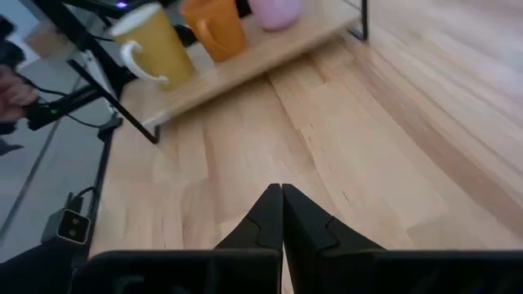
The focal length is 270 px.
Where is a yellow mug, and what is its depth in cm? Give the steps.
Location: (155, 56)
Endpoints: (124, 63), (177, 36)
Size in pixels = sqrt((177 - 124)^2 + (63 - 36)^2) = 59 px
True size: about 9.8 cm
Distance = focal length * true size / size in pixels = 270 * 9.8 / 59 = 44.8 cm
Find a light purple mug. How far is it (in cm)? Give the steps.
Location: (276, 12)
Endpoints: (254, 15), (299, 15)
Size in pixels = 299 - 254 = 45 px
True size: about 7.7 cm
Distance = focal length * true size / size in pixels = 270 * 7.7 / 45 = 46.2 cm
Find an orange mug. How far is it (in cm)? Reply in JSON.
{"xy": [211, 16], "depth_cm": 40.0}
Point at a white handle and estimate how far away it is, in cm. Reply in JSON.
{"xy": [131, 46], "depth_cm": 39.0}
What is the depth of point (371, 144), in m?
0.315
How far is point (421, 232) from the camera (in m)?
0.241
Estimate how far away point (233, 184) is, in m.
0.353
